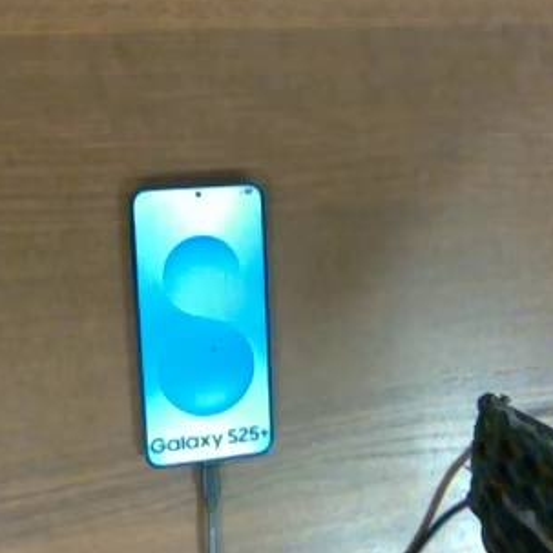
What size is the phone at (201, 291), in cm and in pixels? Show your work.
Real span ≈ 15.4 cm
Edge pixels: (197, 187), (208, 458)
Span in pixels = √((208 - 197)² + (458 - 187)²) = 271 px
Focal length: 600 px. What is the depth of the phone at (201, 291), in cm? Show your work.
Depth = focal length × real span / span in pixels = 600 × 15.4 / 271 = 34.1 cm
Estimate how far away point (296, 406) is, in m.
0.357
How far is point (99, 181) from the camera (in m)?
0.325
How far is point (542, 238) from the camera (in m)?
0.383
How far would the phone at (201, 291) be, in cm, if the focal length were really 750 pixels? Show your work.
Depth = focal length × real span / span in pixels = 750 × 15.4 / 271 = 42.6 cm
